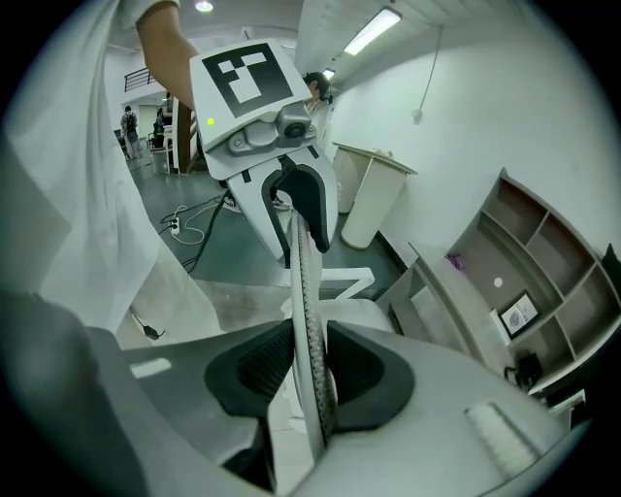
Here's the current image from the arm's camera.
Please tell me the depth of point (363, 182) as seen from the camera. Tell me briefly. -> I'd estimate 40.7in.
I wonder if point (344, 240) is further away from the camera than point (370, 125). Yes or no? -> no
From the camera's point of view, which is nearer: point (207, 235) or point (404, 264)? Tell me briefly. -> Closer: point (207, 235)
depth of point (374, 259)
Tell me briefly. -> 47.4in.
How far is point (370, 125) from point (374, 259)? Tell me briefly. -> Just about 76.0in.
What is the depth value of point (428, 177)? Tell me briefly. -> About 35.6in from the camera.
